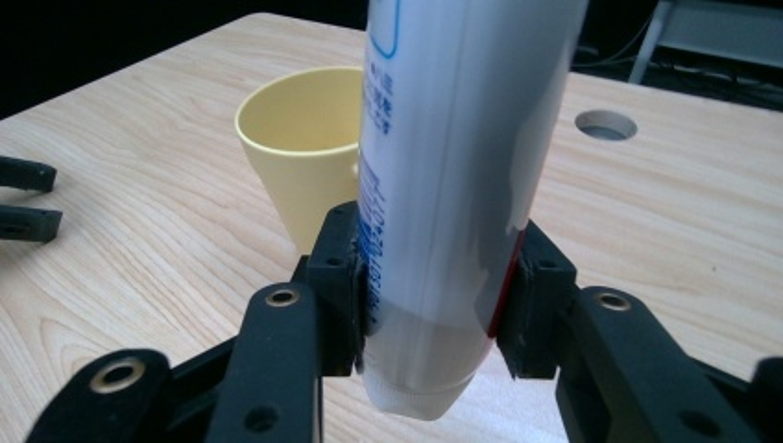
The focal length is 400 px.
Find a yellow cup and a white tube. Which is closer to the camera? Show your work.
Yellow cup: pixel (298, 117), depth ≈ 23.8 cm
White tube: pixel (468, 59), depth ≈ 5.1 cm
Depths: 5.1 < 23.8
Answer: white tube
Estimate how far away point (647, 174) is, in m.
0.299
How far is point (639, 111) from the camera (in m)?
0.359
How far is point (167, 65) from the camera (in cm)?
51.2
